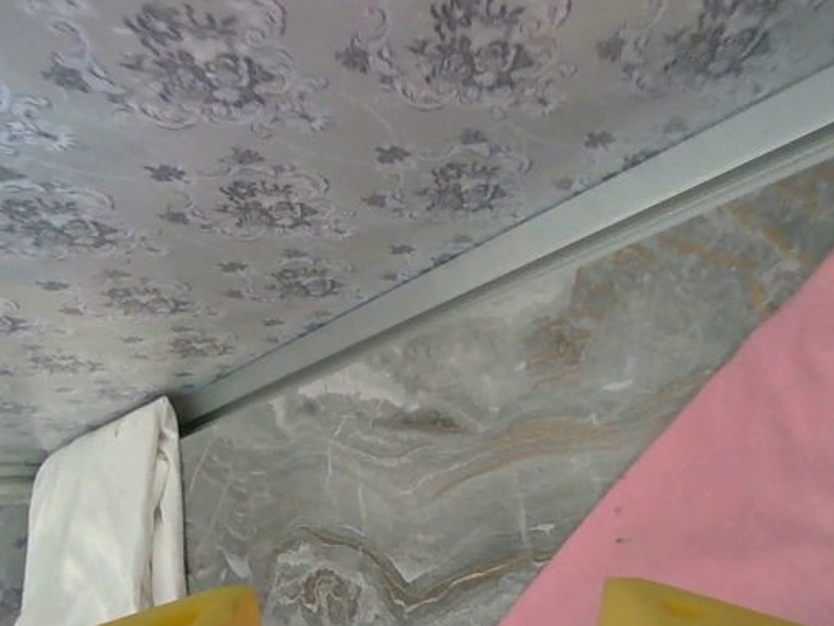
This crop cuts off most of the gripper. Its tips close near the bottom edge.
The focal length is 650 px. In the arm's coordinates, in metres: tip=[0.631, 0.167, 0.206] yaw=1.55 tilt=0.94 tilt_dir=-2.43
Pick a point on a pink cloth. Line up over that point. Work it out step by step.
Pink cloth: at (790, 499)
Where the gripper would land: (779, 540)
Offset right in the image ≈ 0.005 m
Offset up in the image ≈ 0.014 m
Image right, in the arm's axes = (cos(yaw), sin(yaw)) = (cos(1.55), sin(1.55)) = (0.021, 1.000)
Image up, in the arm's axes = (-sin(yaw), cos(yaw)) = (-1.000, 0.021)
Move = offset right * image right + offset up * image up = 0.005 * (0.021, 1.000) + 0.014 * (-1.000, 0.021) = (-0.014, 0.005) m
Target = tip + move = (0.631, 0.167) + (-0.014, 0.005) = (0.617, 0.172) m
Distance to move = sqrt((-0.014)^2 + 0.005^2) = 0.015 m
Lined up before moving (within 0.02 m)? 0.015 < 0.02, so yes
